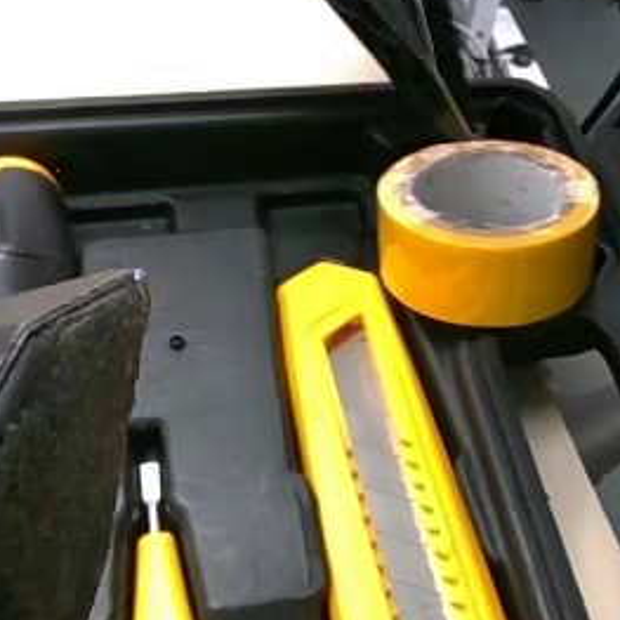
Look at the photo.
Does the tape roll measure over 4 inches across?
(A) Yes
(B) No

B

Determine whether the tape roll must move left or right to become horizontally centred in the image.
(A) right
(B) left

B

